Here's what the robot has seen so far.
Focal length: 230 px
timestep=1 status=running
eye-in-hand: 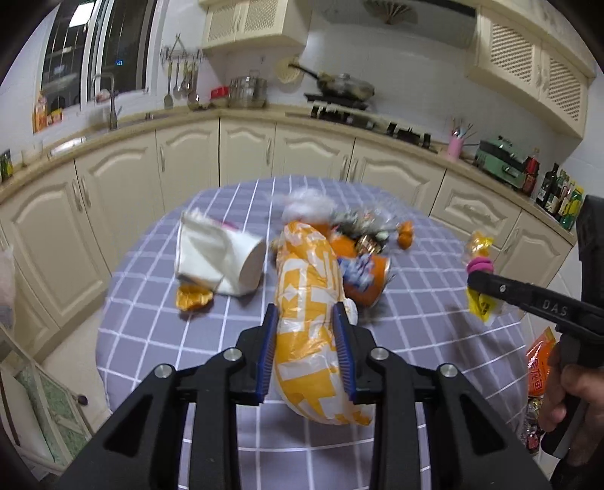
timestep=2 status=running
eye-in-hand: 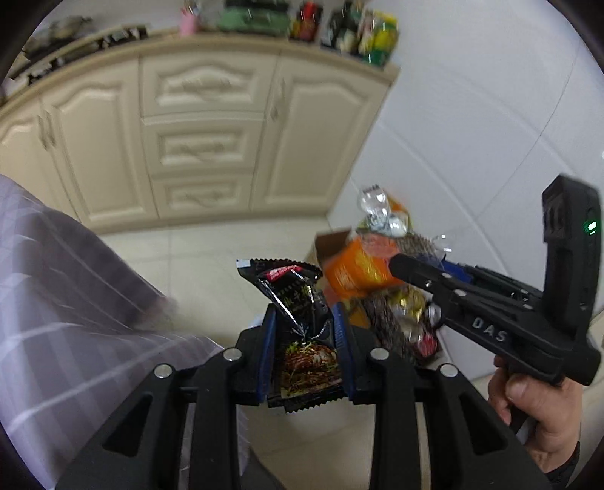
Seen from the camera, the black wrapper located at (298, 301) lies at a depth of 12 centimetres.
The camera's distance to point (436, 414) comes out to 5 centimetres.
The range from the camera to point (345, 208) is 104 centimetres.
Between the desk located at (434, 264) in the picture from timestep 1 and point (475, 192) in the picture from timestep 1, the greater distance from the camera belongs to point (475, 192) in the picture from timestep 1.
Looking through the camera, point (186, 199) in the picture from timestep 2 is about 82 centimetres away.
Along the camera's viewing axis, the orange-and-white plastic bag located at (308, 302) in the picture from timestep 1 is 12 centimetres out.
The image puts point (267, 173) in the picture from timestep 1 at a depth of 118 centimetres.
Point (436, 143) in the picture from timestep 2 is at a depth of 55 centimetres.
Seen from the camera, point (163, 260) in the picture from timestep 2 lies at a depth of 82 centimetres.
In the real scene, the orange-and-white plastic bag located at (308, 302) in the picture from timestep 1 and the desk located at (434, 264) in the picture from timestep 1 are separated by 26 centimetres, point to point.
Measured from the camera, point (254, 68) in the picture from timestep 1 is 138 centimetres away.
